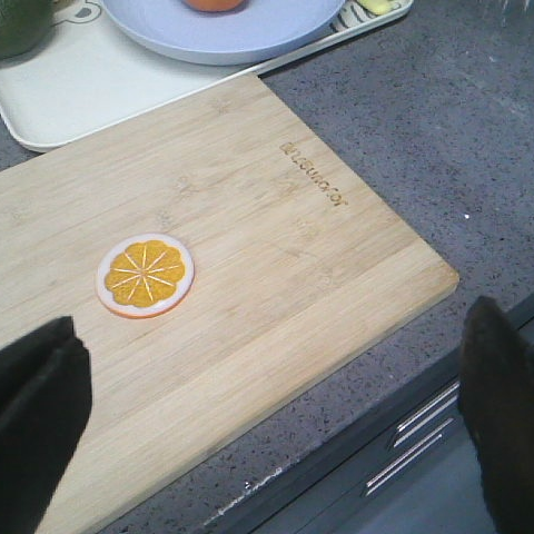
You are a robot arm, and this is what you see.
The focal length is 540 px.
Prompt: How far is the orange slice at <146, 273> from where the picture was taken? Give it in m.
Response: Relative to the camera, the orange slice at <146, 273> sits at a depth of 0.325 meters.

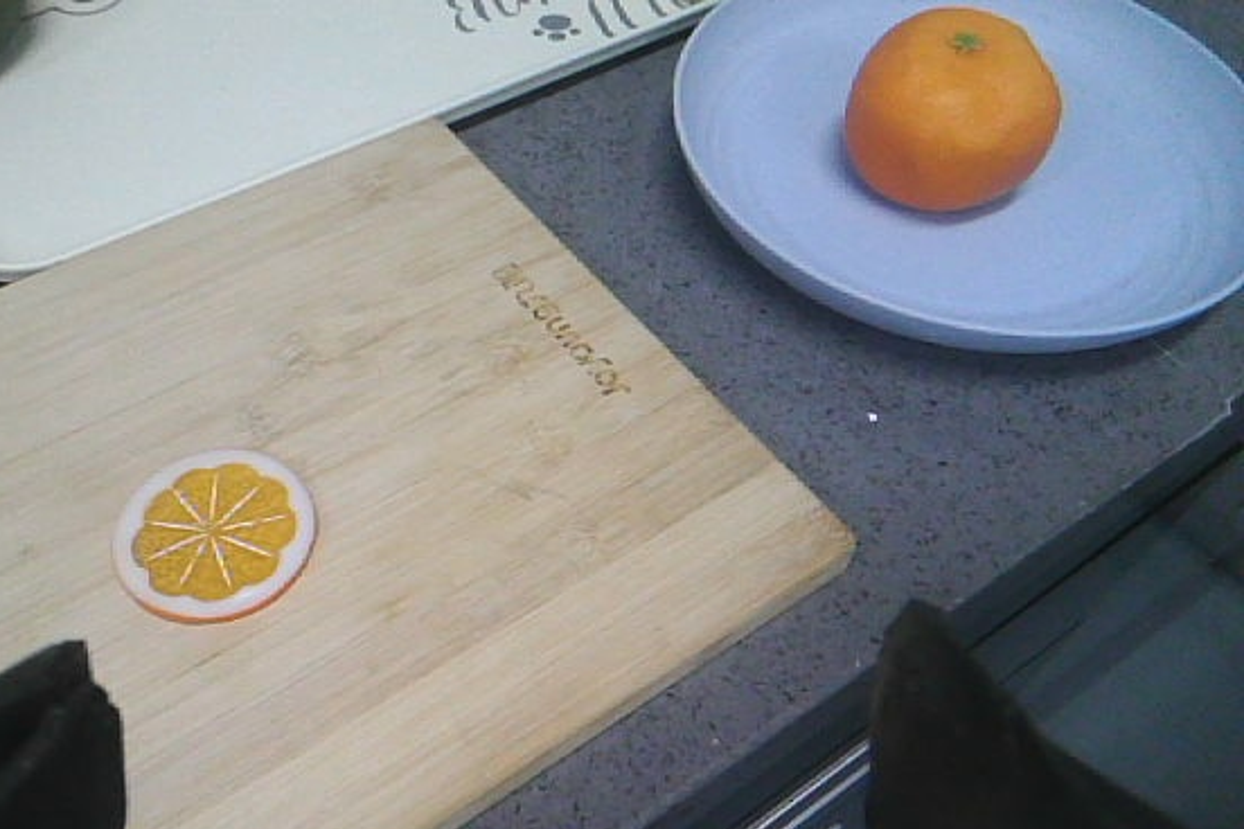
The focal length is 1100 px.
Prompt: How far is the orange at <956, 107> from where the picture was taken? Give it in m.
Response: Relative to the camera, the orange at <956, 107> sits at a depth of 0.379 meters.

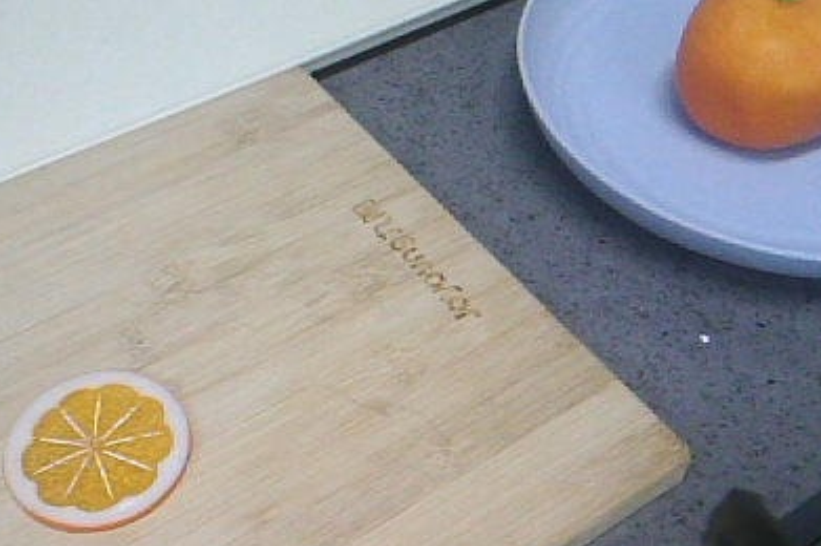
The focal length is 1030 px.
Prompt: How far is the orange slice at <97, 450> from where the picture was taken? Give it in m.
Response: Relative to the camera, the orange slice at <97, 450> sits at a depth of 0.325 meters.

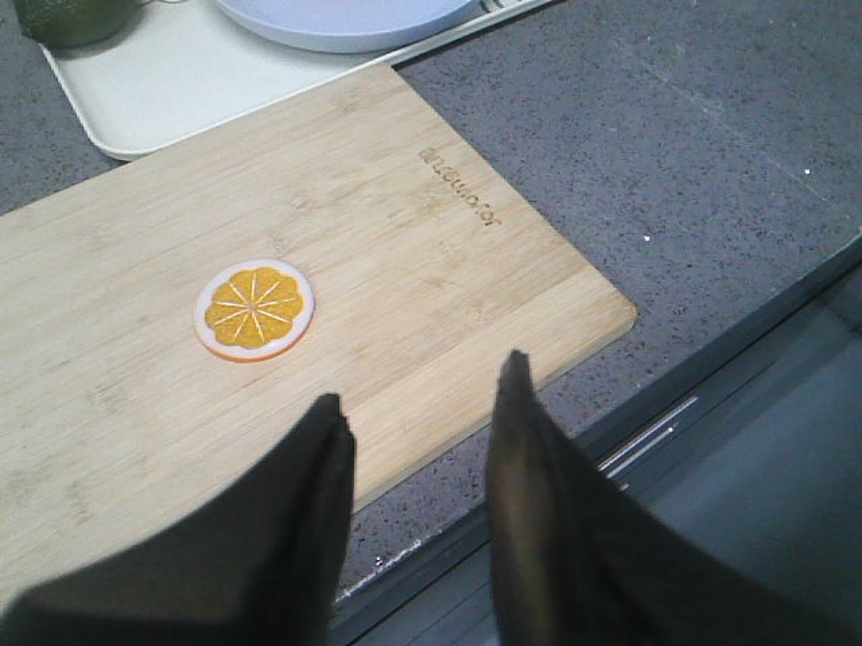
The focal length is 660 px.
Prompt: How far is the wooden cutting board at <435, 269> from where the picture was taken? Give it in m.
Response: Relative to the camera, the wooden cutting board at <435, 269> sits at a depth of 0.342 meters.

